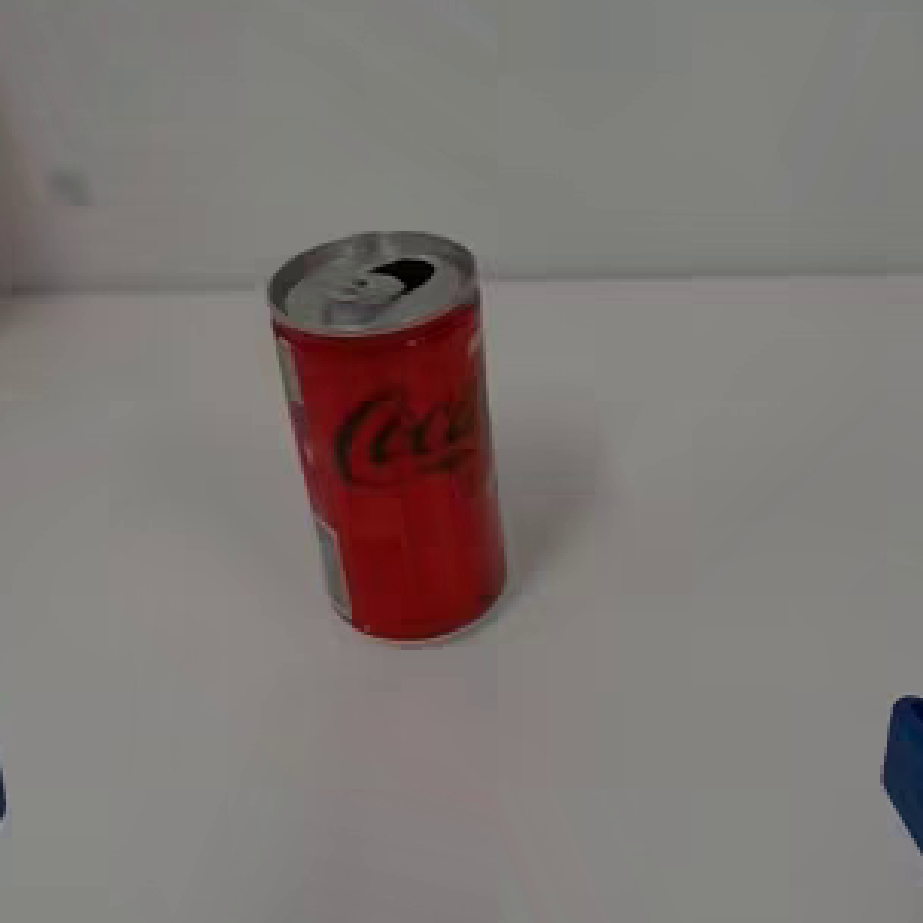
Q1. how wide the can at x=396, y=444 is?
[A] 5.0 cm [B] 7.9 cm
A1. A

